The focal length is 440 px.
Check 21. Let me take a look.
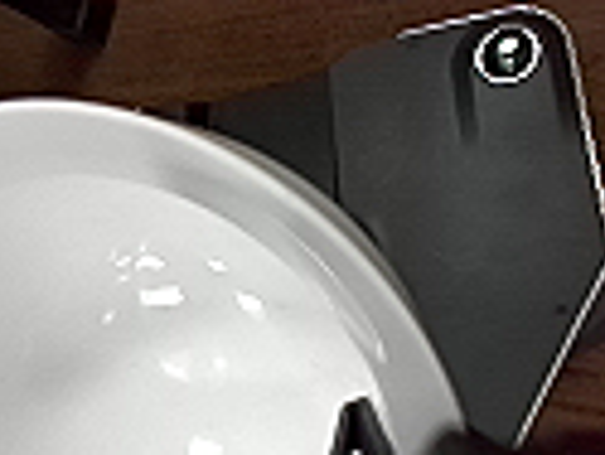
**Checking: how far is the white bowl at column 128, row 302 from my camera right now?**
roughly 6.3 in

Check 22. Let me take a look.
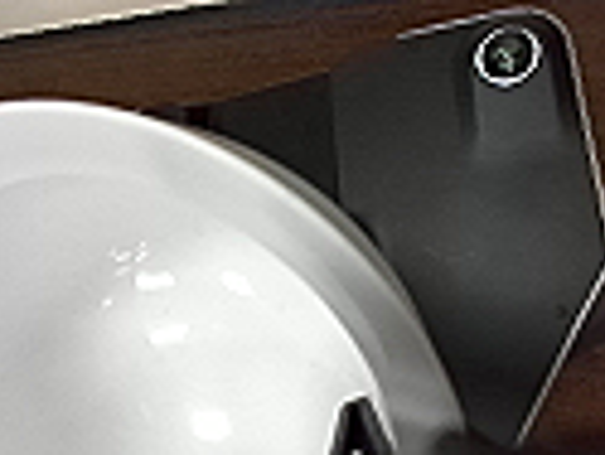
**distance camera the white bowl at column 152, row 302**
roughly 6.2 in

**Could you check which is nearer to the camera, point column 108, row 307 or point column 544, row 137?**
point column 108, row 307

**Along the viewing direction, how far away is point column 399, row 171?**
roughly 16.4 in

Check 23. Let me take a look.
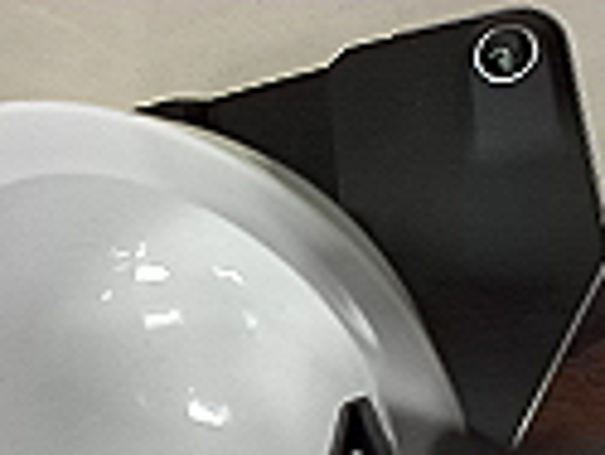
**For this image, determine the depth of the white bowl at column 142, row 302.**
roughly 6.5 in

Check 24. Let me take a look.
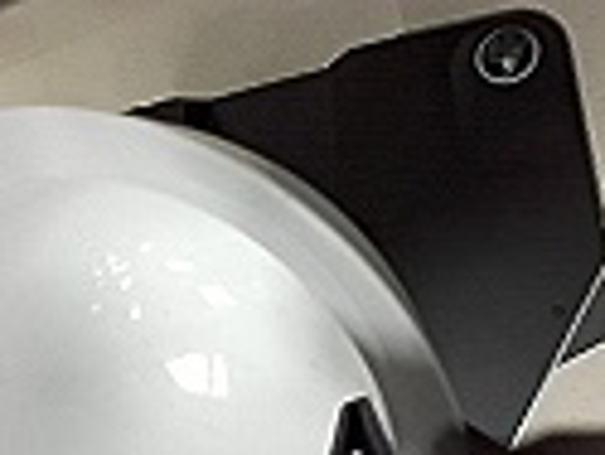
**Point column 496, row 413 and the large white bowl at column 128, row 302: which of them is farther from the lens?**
point column 496, row 413

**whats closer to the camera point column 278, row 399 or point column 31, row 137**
point column 31, row 137

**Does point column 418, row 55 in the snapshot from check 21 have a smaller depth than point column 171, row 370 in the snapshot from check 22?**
no

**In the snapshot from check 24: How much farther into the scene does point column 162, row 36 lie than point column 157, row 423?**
roughly 27.4 in

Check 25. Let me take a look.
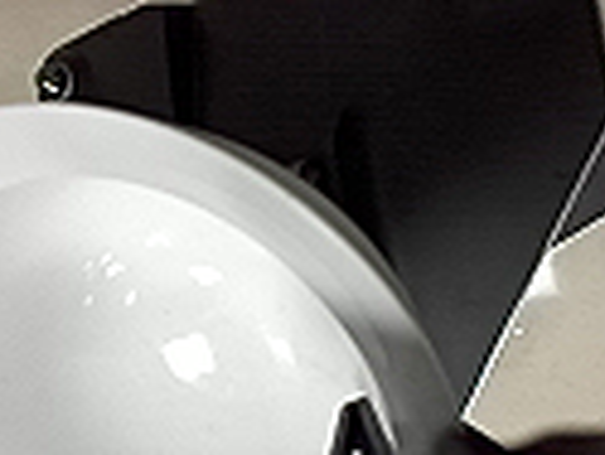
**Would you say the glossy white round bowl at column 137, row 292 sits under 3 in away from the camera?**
no

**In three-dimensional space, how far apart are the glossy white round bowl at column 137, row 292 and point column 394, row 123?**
roughly 11.6 in

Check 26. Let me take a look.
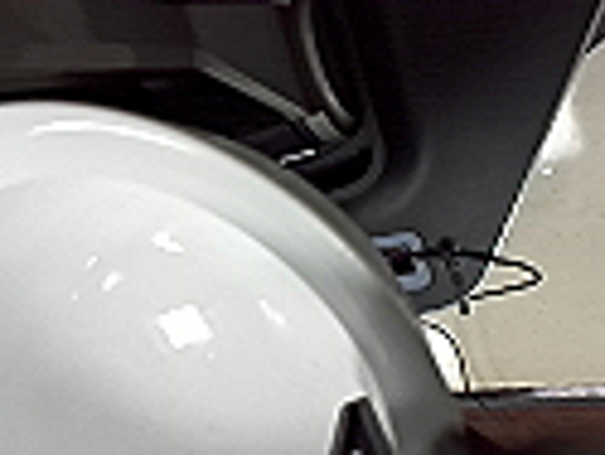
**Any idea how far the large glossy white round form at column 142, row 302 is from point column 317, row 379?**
roughly 2.7 in

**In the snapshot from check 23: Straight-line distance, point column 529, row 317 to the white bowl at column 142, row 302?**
roughly 12.0 in

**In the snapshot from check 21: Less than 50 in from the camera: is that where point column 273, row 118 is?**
yes

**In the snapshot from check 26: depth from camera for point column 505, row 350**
roughly 28.8 in

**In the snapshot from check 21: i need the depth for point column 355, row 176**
roughly 17.1 in

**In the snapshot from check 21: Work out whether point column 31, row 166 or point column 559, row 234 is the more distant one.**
point column 559, row 234

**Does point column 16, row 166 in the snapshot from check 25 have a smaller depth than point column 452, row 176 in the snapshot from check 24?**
yes

